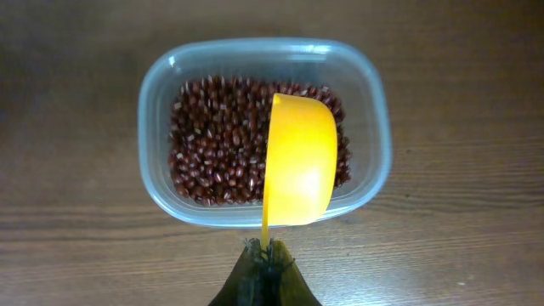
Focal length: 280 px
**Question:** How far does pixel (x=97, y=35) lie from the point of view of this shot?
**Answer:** 25.0 centimetres.

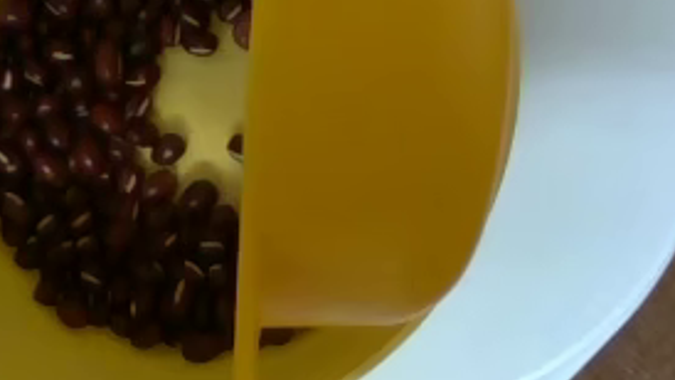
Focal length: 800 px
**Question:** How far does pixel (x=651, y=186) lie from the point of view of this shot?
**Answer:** 16.7 centimetres.

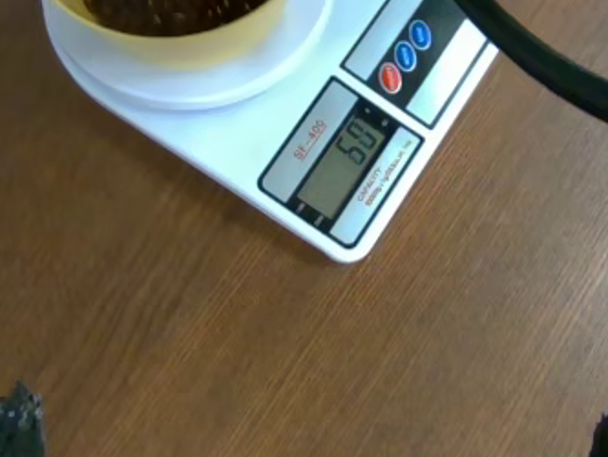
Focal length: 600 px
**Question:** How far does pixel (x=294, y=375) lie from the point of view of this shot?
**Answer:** 28.4 centimetres.

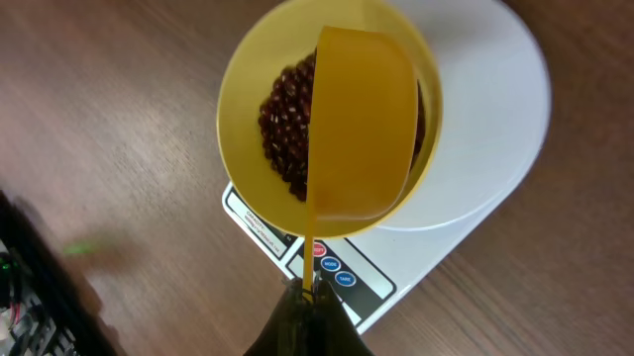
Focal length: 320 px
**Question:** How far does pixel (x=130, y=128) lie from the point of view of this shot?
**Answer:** 33.0 centimetres.

